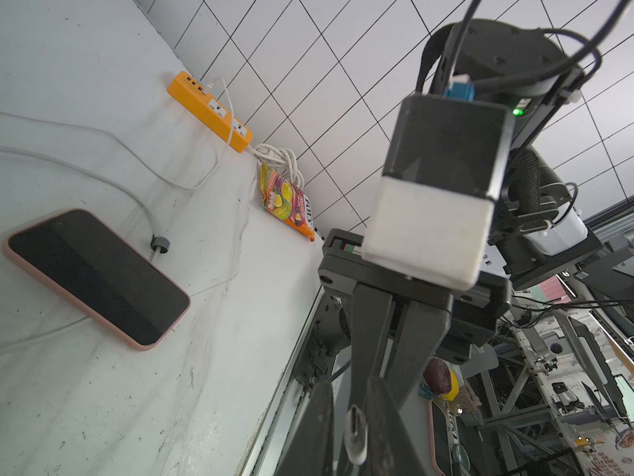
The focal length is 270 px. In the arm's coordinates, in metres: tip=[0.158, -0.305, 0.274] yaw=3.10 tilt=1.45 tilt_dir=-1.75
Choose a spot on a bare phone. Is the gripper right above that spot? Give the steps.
Bare phone: pixel (95, 280)
Going straight down, the gripper lands: below the picture
Error right in the picture ≈ -0.088 m
Error up in the picture ≈ 0.143 m
Picture right, in the arm's axes = (cos(yaw), sin(yaw)) = (cos(3.10), sin(3.10)) = (-0.999, 0.042)
Picture up, in the arm's axes = (-sin(yaw), cos(yaw)) = (-0.042, -0.999)
Move = error right × picture right + error up × picture up = -0.088 × (-0.999, 0.042) + 0.143 × (-0.042, -0.999) = (0.082, -0.147) m
Target = tip + move = (0.158, -0.305) + (0.082, -0.147) = (0.240, -0.452) m
Length of the move = √(0.082² + (-0.147)²) = 0.168 m
Lined up (within 0.02 m)? 0.168 ≥ 0.02, so no
